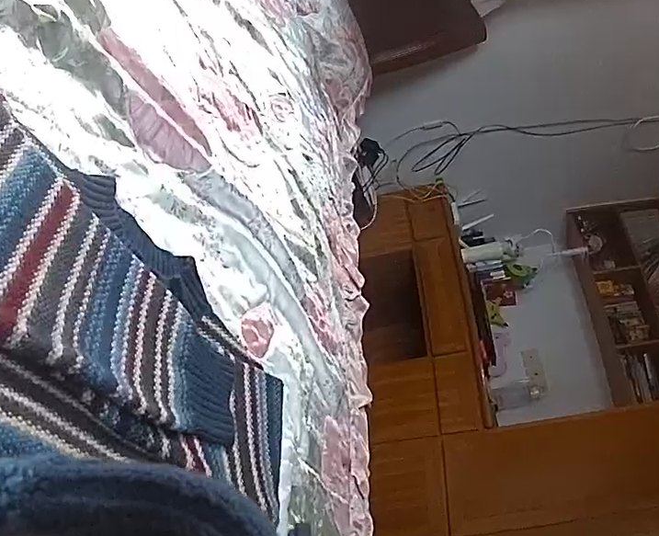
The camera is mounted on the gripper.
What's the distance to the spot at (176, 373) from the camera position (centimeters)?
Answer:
It's 46.8 cm away.
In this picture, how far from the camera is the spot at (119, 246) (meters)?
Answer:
0.446 m.
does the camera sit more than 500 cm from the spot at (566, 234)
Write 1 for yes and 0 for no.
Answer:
0
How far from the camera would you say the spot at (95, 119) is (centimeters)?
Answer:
Close to 49.4 cm.
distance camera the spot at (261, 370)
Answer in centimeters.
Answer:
Around 62.7 cm.
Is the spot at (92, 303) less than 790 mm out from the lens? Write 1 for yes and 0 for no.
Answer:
1
